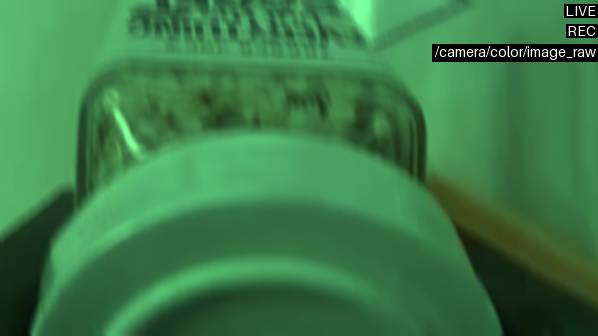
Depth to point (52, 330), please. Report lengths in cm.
About 5.9 cm
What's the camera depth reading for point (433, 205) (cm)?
About 6.9 cm
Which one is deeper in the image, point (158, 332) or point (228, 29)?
Point (228, 29)
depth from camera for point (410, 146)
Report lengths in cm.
About 7.8 cm
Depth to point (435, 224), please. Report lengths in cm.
About 6.6 cm
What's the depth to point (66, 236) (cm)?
About 6.6 cm
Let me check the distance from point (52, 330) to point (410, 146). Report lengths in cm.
About 4.3 cm
